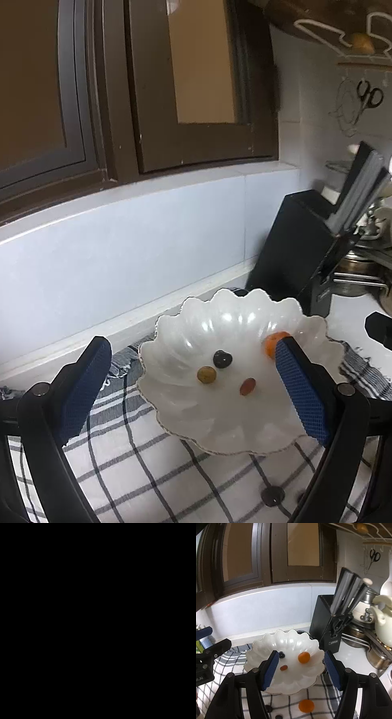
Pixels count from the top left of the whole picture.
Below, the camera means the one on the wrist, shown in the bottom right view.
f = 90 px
**Question:** Straight-line distance, the dark berry near x=282, y=655 to the checked cloth near x=322, y=685?
**Answer:** 19.5 centimetres

**Question:** distance camera the point at x=276, y=685
**Answer:** 24.9 centimetres

**Question:** How far are the point at x=356, y=566 and the orange fruit near x=304, y=657 from each other?
**Answer:** 52.6 centimetres

